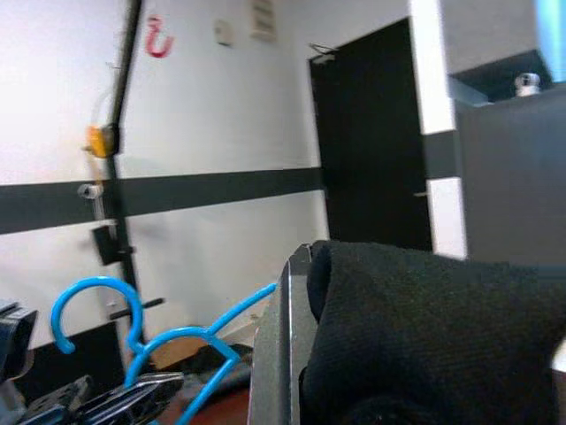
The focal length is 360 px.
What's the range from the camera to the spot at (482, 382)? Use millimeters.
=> 71 millimeters
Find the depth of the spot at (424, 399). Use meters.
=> 0.07 meters
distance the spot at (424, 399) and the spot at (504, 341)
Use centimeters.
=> 2 centimeters
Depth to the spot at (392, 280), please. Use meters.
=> 0.07 meters
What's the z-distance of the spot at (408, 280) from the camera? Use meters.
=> 0.07 meters
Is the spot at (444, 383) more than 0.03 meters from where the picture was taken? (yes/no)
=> Yes
